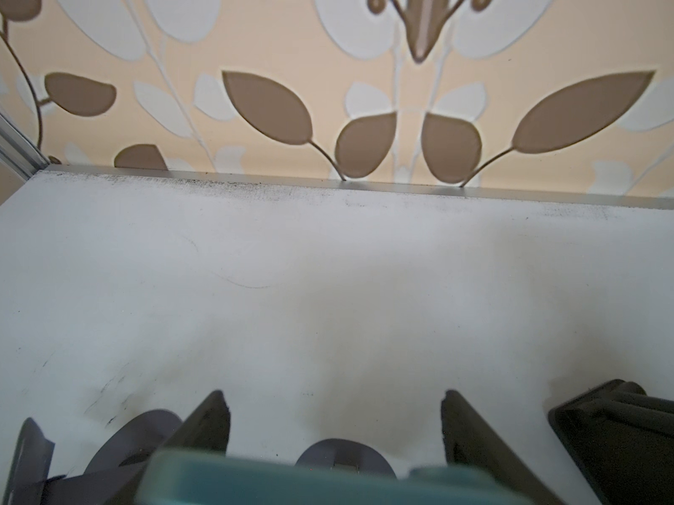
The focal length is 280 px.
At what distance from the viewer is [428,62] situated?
0.905 feet

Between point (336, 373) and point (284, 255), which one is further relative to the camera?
point (284, 255)

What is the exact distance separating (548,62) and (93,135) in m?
0.577

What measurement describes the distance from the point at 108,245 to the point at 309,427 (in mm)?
312

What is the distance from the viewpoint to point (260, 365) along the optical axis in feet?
0.829

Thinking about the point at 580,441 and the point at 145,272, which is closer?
the point at 580,441

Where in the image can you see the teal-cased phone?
[271, 479]

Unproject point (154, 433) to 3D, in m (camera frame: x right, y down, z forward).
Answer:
(-0.145, 0.134, 0.227)

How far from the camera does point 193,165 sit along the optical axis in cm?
42.6

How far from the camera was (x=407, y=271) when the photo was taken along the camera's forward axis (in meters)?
0.297

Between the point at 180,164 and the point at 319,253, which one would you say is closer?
the point at 319,253

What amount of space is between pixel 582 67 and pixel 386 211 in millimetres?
222

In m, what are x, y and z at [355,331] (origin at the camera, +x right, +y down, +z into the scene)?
(0.018, 0.069, 0.265)

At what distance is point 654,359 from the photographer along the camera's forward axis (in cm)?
23.7

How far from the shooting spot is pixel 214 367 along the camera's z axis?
25.5cm

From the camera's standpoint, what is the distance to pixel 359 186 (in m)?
0.385

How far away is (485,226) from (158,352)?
359mm

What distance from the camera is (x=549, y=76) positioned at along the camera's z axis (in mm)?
270
